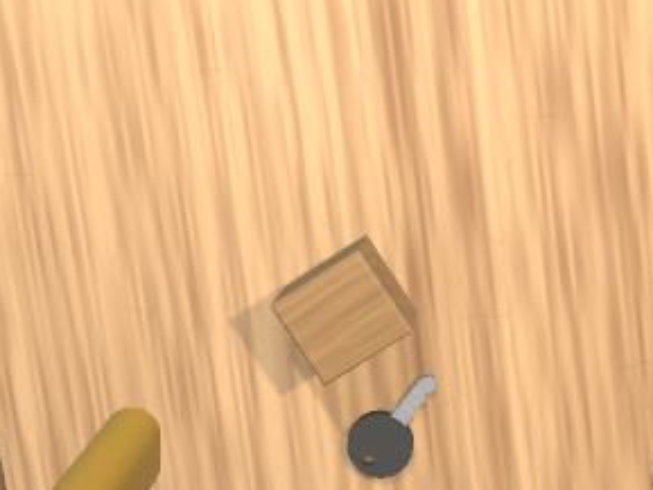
In camera coordinates, the key located at (x=387, y=434) has a depth of 12.5 inches.
From the lens, the block located at (x=344, y=310) is about 11.3 inches away.
The z-distance from the camera to the spot at pixel (x=186, y=19) is 11.7 inches.
The distance from the camera to the spot at pixel (x=563, y=342) is 11.9 inches.
Measured point to point, the spot at pixel (x=342, y=120) and the block located at (x=344, y=310) are 2.5 inches apart.
